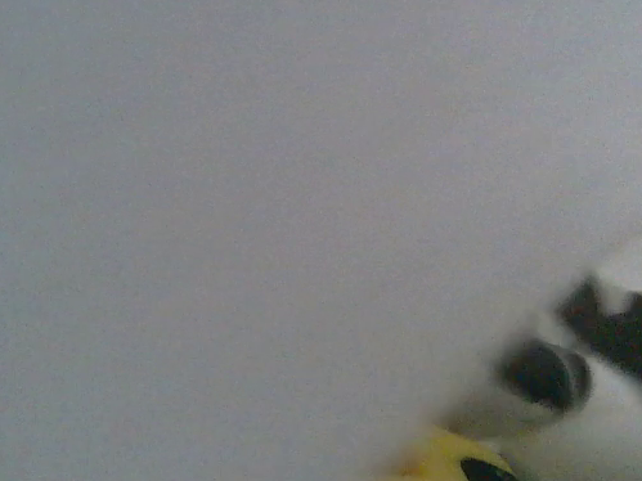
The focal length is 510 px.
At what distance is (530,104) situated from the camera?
22.4cm

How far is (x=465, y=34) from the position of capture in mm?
235

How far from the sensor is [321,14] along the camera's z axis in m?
0.232

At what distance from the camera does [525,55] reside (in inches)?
8.94

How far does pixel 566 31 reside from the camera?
218 mm

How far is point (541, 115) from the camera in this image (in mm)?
221

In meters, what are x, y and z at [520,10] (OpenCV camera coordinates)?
(0.090, -0.104, 0.229)

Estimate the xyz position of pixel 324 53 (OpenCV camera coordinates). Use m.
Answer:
(0.002, -0.086, 0.228)

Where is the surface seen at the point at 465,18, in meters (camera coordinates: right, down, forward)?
(0.068, -0.105, 0.237)

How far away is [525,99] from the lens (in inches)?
8.86

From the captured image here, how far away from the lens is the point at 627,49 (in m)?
0.205

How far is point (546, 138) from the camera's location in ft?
0.718
